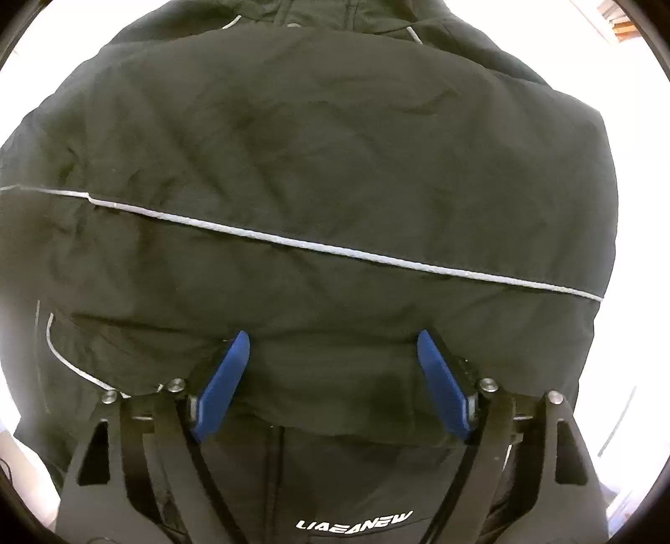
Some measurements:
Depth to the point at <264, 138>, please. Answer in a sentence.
I'd say 128 mm.

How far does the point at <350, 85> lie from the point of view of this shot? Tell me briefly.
129 mm, roughly.

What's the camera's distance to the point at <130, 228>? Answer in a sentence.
The point at <130, 228> sits about 126 mm away.

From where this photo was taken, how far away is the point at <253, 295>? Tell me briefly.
About 132 mm.

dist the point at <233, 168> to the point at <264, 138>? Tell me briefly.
Just about 24 mm.

